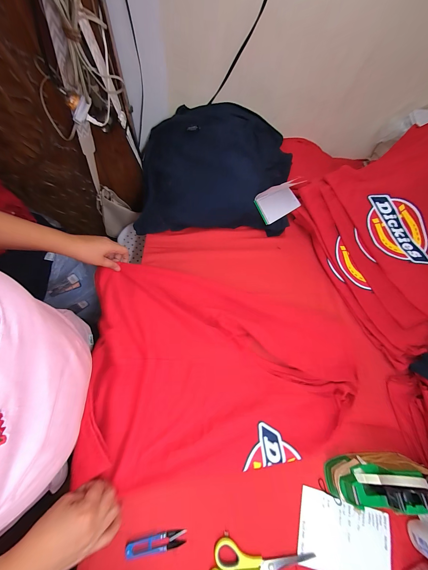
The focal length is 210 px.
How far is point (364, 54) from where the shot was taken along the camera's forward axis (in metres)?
0.589

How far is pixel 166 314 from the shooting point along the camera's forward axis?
20.72 inches

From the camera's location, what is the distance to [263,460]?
41.3cm

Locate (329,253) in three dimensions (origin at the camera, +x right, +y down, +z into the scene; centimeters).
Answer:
(33.9, -9.3, 61.0)

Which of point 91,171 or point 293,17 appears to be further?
point 91,171

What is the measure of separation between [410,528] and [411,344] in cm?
34.2

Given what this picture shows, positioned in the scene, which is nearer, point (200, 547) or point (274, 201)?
point (200, 547)

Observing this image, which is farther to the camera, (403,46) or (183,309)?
(403,46)

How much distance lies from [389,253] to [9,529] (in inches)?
39.52

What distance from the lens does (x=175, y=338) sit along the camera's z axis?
50.4 centimetres

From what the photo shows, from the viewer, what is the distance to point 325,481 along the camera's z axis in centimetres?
41.9

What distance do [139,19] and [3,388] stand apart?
85.9 centimetres

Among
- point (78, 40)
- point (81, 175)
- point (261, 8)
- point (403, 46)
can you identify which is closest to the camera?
point (78, 40)

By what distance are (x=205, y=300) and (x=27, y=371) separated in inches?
14.19

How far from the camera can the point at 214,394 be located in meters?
0.462

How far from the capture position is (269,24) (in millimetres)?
526

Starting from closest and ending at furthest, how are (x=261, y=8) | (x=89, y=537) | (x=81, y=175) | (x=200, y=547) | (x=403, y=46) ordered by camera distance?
(x=89, y=537)
(x=200, y=547)
(x=261, y=8)
(x=403, y=46)
(x=81, y=175)

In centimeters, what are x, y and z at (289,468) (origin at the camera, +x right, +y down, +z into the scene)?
(15.0, 36.7, 41.7)

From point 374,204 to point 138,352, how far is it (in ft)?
2.482

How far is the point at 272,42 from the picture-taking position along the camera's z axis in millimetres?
557

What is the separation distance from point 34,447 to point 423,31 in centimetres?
121.7

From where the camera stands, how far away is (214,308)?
20.64 inches

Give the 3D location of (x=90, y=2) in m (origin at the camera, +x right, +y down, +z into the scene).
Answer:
(-0.245, -0.561, 0.415)
